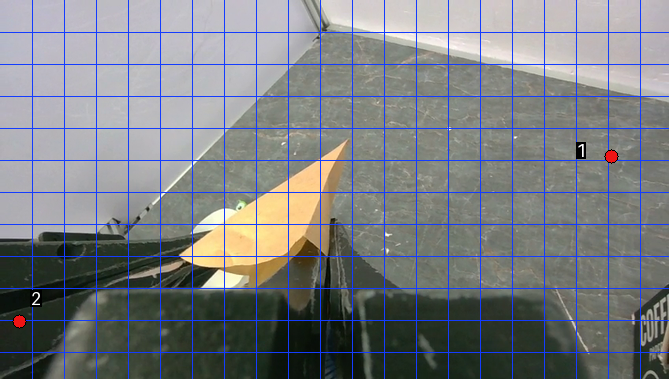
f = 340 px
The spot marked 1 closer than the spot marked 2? no
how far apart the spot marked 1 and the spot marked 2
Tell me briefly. About 56.0 centimeters apart.
